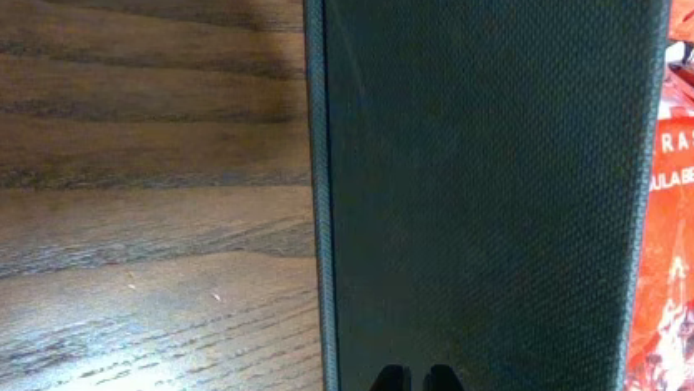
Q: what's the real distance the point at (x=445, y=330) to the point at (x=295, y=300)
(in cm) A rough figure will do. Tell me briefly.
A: The distance of the point at (x=445, y=330) from the point at (x=295, y=300) is about 5 centimeters.
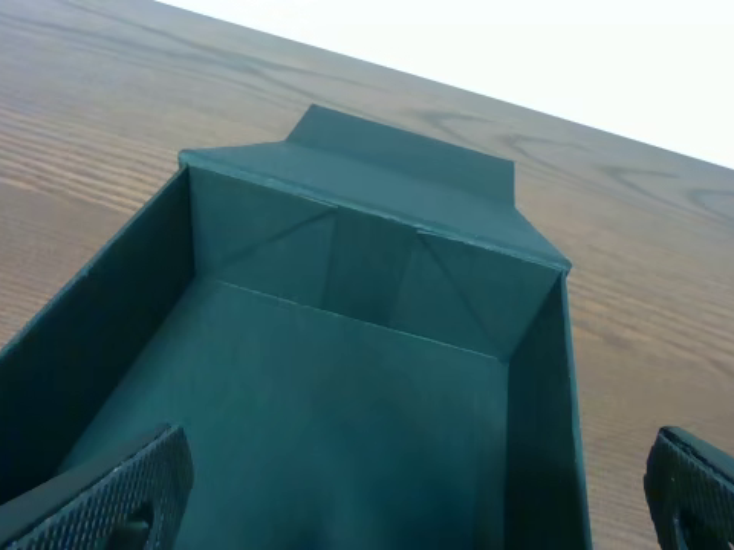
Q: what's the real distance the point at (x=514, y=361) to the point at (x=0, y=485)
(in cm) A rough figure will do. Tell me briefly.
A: The distance of the point at (x=514, y=361) from the point at (x=0, y=485) is about 23 centimeters.
